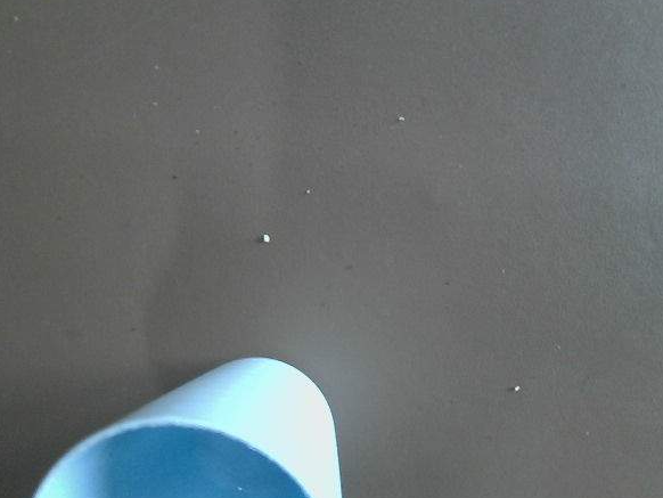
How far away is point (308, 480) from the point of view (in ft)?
0.38

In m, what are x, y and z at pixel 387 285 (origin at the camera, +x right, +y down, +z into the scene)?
(0.020, 0.013, 0.190)

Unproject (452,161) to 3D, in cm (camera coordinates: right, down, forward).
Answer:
(4.2, -3.1, 18.4)

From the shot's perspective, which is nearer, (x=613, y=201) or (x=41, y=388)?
(x=613, y=201)

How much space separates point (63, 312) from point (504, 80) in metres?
0.18

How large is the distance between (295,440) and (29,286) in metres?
0.13

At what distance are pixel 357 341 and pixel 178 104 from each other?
0.349ft

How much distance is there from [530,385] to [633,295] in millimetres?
48

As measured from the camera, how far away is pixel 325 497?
0.396 feet

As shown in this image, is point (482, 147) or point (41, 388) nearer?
point (482, 147)

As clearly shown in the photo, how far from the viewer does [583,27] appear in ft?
0.58

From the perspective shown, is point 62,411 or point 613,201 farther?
point 62,411

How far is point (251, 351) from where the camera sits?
196 millimetres

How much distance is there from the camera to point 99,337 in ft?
0.66

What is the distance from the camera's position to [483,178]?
0.602 ft

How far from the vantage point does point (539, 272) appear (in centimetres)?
18.5

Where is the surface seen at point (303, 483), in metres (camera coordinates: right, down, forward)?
(-0.006, 0.051, 0.113)

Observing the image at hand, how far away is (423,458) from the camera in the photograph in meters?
0.20

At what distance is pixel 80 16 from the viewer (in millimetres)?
188

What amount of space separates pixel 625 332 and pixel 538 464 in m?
0.06

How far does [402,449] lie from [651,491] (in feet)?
0.30
